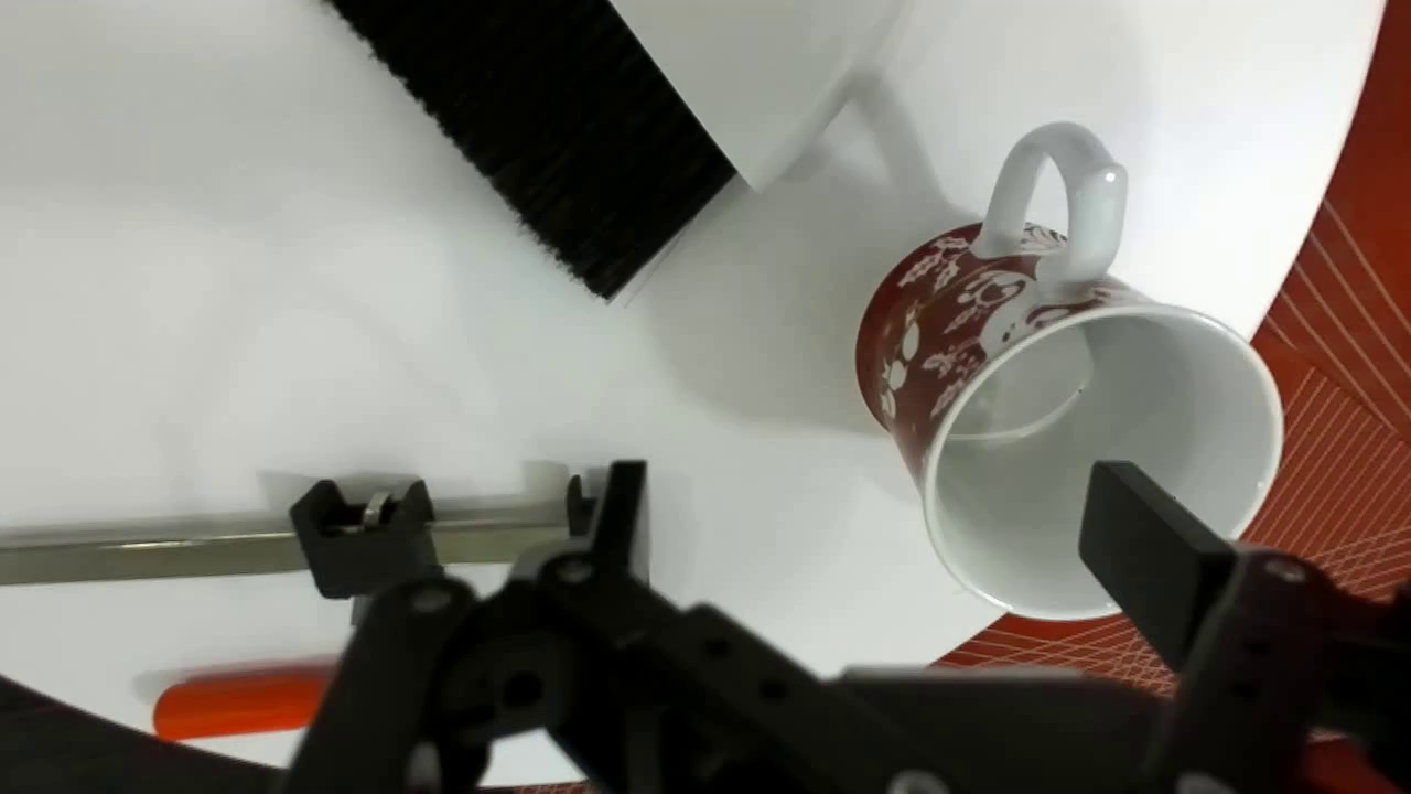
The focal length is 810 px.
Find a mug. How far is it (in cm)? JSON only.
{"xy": [1036, 373], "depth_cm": 30.0}
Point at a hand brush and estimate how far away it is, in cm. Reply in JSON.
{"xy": [536, 81], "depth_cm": 22.9}
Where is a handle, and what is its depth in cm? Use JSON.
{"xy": [1061, 141], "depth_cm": 19.8}
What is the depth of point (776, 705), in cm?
8.2
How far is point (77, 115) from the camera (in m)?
0.245
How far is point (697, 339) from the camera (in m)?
0.289
